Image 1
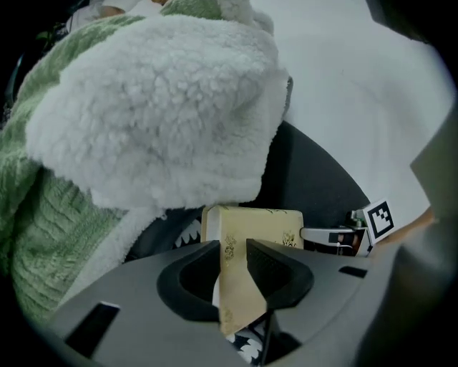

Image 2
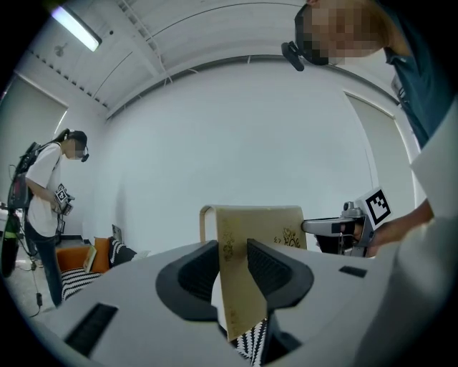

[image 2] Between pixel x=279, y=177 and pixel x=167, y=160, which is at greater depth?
pixel x=167, y=160
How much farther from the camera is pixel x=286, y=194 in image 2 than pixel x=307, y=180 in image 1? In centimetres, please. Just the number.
26.7
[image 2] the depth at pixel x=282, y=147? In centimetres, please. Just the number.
57.0
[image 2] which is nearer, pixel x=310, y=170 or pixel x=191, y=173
pixel x=310, y=170
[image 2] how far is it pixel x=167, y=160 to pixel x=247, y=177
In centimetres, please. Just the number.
59.1
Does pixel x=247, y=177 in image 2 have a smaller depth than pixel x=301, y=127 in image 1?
no
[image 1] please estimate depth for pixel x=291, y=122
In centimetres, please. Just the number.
31.6
